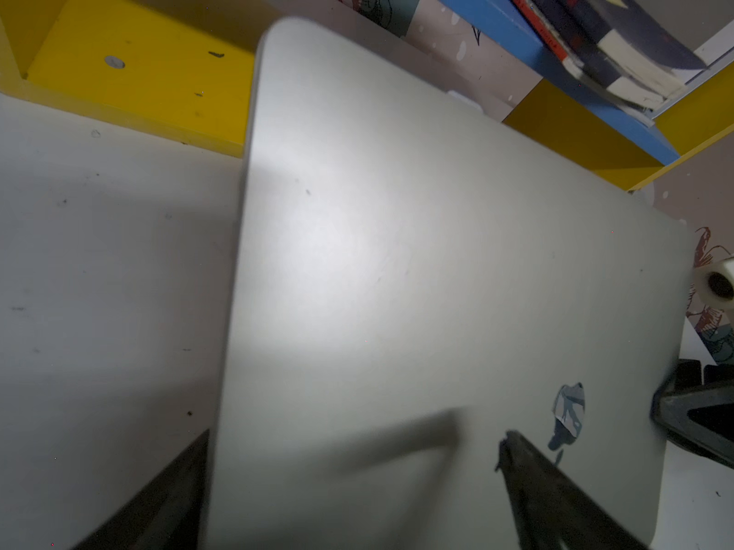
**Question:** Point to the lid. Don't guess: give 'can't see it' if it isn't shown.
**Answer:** (407, 285)

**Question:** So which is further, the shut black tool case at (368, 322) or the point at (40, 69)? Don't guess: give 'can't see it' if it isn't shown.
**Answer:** can't see it

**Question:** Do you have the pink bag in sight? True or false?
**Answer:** false

